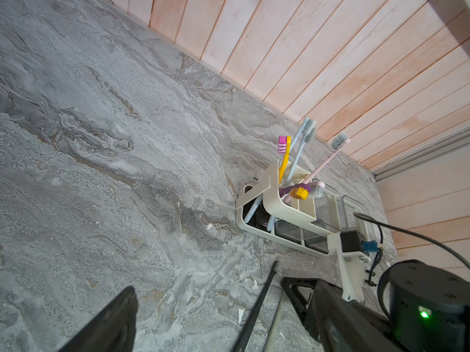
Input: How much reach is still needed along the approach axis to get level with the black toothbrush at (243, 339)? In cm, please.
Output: around 9.3 cm
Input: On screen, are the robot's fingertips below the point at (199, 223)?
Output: yes
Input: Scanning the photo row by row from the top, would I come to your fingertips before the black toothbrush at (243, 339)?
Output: yes
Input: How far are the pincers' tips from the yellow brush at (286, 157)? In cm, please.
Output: around 20.5 cm
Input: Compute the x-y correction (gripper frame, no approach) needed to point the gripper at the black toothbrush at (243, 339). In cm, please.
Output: 2.6 cm right; 22.9 cm down
